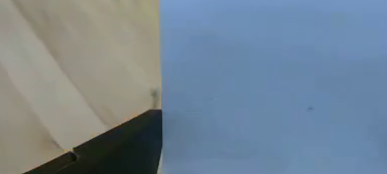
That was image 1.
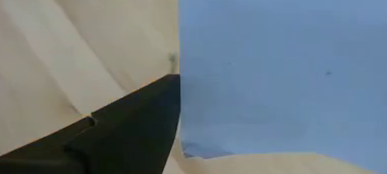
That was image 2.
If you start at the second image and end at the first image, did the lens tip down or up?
up
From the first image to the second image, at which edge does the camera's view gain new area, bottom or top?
bottom
